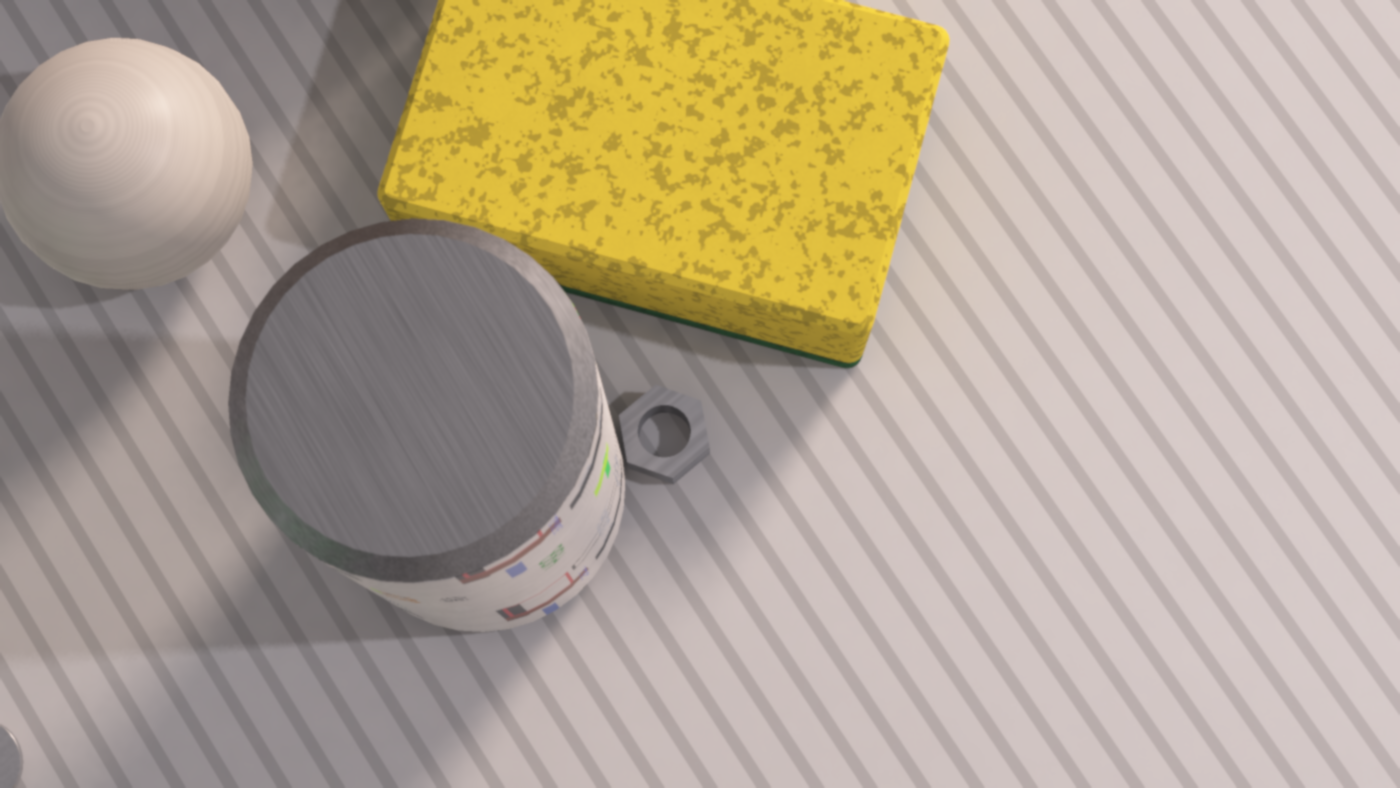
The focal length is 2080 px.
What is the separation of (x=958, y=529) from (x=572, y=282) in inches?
4.19

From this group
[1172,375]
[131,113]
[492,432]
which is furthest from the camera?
[1172,375]

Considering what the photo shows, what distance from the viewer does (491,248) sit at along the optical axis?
0.373 metres

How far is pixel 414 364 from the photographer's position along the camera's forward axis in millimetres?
368

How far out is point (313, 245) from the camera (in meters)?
0.499

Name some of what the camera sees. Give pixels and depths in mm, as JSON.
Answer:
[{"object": "sponge", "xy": [679, 153], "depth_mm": 461}, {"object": "ball", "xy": [123, 164], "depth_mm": 446}]

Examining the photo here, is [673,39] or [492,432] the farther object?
[673,39]

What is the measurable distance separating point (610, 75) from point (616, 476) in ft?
0.298

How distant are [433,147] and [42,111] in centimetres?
8.4

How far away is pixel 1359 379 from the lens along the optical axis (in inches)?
19.33

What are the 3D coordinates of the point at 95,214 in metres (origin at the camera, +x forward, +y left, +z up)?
(0.448, 0.130, 0.039)

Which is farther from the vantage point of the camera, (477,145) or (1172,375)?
(1172,375)

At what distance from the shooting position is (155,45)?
1.530 feet

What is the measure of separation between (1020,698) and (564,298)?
0.547 feet

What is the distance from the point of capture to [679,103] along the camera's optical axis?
46.3 centimetres

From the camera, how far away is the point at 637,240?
457mm

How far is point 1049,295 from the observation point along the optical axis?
495 mm

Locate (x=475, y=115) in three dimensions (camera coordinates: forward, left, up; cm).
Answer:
(46.3, 5.0, 6.2)
